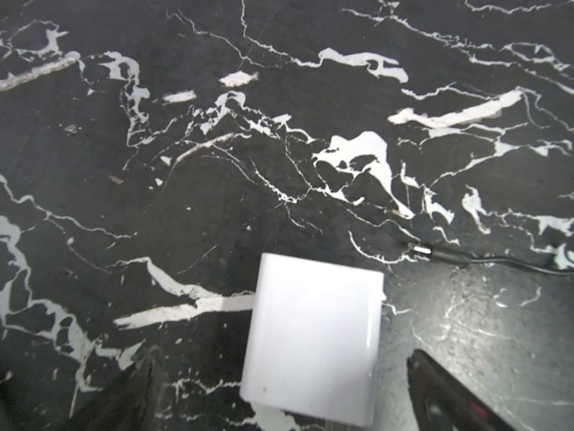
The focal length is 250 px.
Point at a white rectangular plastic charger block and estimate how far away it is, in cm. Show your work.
Location: (310, 359)
Endpoints: (250, 329), (377, 350)
Apparent size = √((377 − 250)² + (350 − 329)²) = 129 px
Actual size ≈ 4.7 cm
Distance = focal length × actual size ÷ apparent size = 250 × 4.7 ÷ 129 = 9.1 cm
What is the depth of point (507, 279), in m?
0.119
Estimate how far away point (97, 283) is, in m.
0.126
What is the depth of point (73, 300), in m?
0.124
